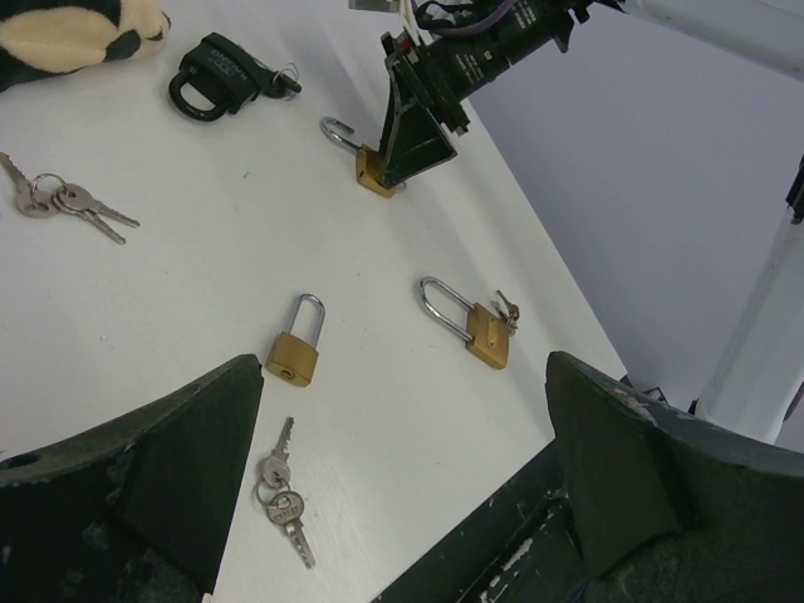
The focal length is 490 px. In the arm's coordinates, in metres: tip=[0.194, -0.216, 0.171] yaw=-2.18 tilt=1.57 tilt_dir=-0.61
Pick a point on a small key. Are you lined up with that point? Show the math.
Small key: pixel (285, 508)
Spot straight below the gripper: (188, 498)
Error right in the picture ≈ 0.052 m
Error up in the picture ≈ 0.004 m
Picture right, in the arm's axes = (cos(yaw), sin(yaw)) = (cos(-2.18), sin(-2.18)) = (-0.572, -0.820)
Picture up, in the arm's axes = (-sin(yaw), cos(yaw)) = (0.820, -0.572)
Move = error right × picture right + error up × picture up = 0.052 × (-0.572, -0.820) + 0.004 × (0.820, -0.572) = (-0.026, -0.045) m
Target = tip + move = (0.194, -0.216) + (-0.026, -0.045) = (0.168, -0.261) m
Distance to move = √((-0.026)² + (-0.045)²) = 0.052 m
Lined up (within 0.02 m)? 0.052 ≥ 0.02, so no
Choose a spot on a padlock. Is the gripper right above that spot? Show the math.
Padlock: pixel (292, 361)
Spot straight below the gripper: (188, 498)
Error right in the picture ≈ 0.036 m
Error up in the picture ≈ 0.088 m
Picture right, in the arm's axes = (cos(yaw), sin(yaw)) = (cos(-2.18), sin(-2.18)) = (-0.572, -0.820)
Picture up, in the arm's axes = (-sin(yaw), cos(yaw)) = (0.820, -0.572)
Move = error right × picture right + error up × picture up = 0.036 × (-0.572, -0.820) + 0.088 × (0.820, -0.572) = (0.052, -0.080) m
Target = tip + move = (0.194, -0.216) + (0.052, -0.080) = (0.246, -0.296) m
Distance to move = √(0.052² + (-0.080)²) = 0.095 m
Lined up (within 0.02 m)? 0.095 ≥ 0.02, so no
